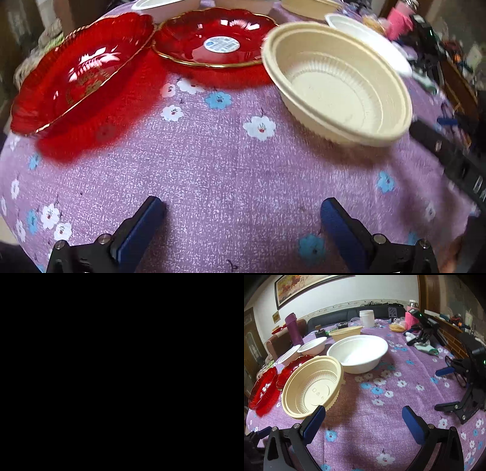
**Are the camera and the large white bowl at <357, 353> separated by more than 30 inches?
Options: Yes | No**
No

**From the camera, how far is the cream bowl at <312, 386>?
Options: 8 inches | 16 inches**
8 inches

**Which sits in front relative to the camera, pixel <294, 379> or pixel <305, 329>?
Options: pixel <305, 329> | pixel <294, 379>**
pixel <294, 379>

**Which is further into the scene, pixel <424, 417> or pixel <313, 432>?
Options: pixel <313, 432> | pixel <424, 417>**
pixel <424, 417>

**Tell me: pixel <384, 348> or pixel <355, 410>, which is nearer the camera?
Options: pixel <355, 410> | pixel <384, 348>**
pixel <355, 410>

